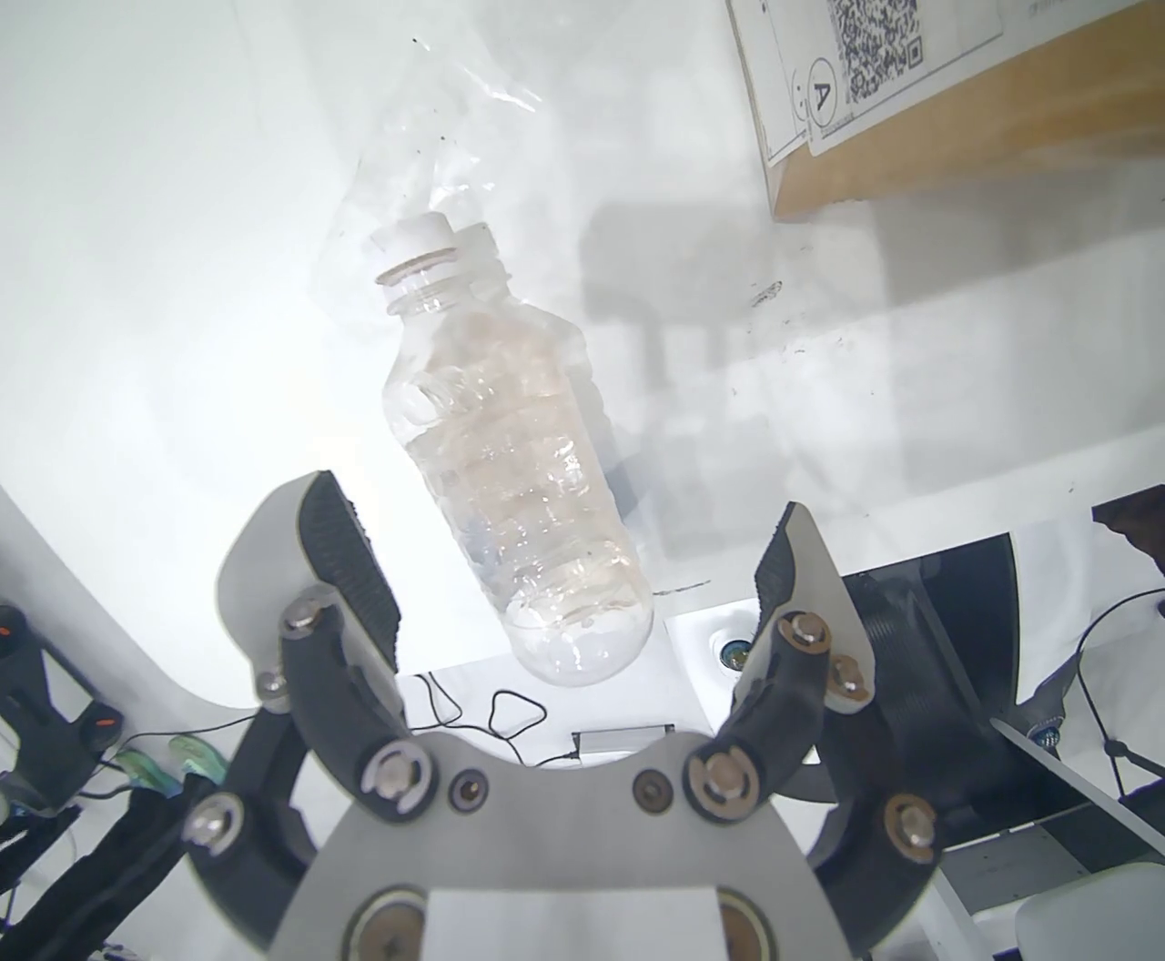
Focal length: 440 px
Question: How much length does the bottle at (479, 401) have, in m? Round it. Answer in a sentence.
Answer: Judging from the image, the bottle at (479, 401) is about 0.18 meters long.

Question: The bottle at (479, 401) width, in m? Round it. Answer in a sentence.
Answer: The bottle at (479, 401) measures 0.06 meters across.

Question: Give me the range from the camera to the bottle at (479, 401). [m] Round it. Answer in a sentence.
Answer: The image puts the bottle at (479, 401) at a depth of 0.14 meters.

